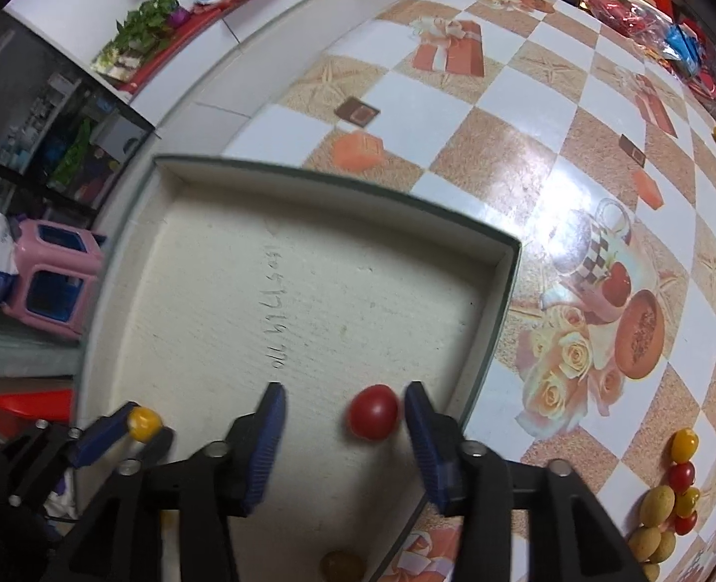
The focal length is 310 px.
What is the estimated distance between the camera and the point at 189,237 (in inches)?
6.70

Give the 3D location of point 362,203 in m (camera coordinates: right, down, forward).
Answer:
(0.002, -0.040, 0.137)

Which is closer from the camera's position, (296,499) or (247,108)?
(296,499)

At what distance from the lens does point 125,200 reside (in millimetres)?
1007

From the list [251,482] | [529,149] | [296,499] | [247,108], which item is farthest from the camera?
[247,108]

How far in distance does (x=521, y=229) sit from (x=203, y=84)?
1.52 m

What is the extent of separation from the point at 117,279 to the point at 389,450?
0.19 meters

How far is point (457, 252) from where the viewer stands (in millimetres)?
141

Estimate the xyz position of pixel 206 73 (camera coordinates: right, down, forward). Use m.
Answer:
(-0.668, -1.013, 1.015)

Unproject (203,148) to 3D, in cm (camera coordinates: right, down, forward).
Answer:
(-57.2, -54.9, 96.8)

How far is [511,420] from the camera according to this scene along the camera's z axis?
0.414 feet

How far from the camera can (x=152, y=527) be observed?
0.05 m

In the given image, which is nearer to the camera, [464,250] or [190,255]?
[464,250]

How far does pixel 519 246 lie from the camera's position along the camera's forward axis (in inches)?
4.25

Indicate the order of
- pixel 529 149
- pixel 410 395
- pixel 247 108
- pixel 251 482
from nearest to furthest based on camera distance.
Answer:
pixel 251 482
pixel 410 395
pixel 529 149
pixel 247 108

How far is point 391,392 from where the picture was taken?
130mm

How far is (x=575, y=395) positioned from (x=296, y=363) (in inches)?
5.70

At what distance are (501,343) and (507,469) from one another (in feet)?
0.27

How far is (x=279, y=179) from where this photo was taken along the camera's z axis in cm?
14.1

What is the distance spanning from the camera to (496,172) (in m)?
0.15

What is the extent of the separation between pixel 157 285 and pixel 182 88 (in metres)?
1.36

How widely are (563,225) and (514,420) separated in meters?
0.11

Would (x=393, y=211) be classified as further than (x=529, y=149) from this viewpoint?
No
